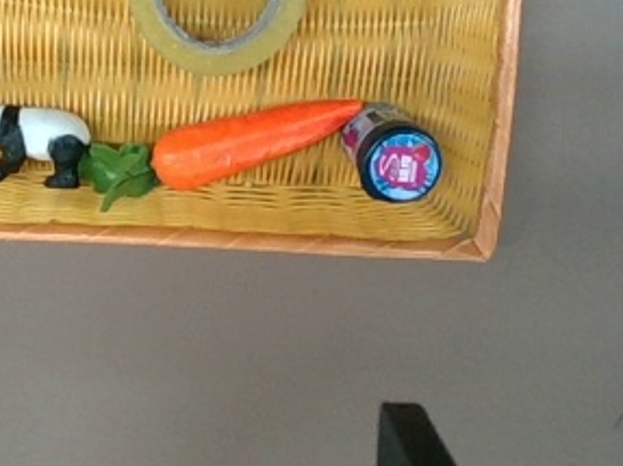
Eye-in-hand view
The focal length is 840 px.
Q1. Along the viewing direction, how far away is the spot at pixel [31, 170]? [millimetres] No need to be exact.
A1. Approx. 550 mm

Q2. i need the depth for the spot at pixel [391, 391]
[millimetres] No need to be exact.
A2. Approx. 655 mm

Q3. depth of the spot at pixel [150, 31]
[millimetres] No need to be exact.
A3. Approx. 502 mm

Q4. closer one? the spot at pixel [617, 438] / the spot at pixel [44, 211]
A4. The spot at pixel [44, 211]

